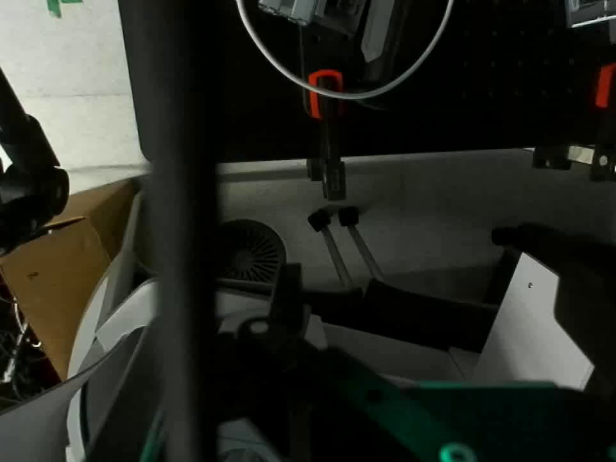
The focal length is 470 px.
Question: What depth does the camera see the spot at pixel (533, 293) at?
Answer: 62.0 cm

Question: Is the spot at pixel (469, 228) located more distant from the camera compared to the spot at pixel (97, 239)? Write 1 for yes and 0 for no.
Answer: 1

Question: Can you tell how far the spot at pixel (462, 289) is from the camera?
Answer: 138.2 cm

